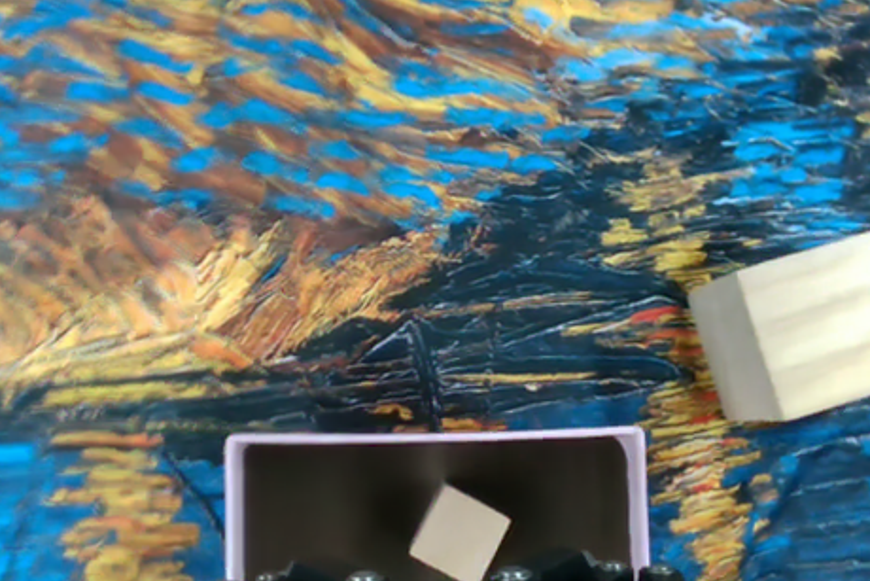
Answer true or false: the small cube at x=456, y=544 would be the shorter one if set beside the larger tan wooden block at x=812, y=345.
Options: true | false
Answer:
true
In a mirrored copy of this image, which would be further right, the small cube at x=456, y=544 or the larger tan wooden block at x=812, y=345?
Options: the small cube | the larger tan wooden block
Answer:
the small cube
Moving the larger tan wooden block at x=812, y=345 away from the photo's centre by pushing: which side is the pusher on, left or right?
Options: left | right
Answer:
left
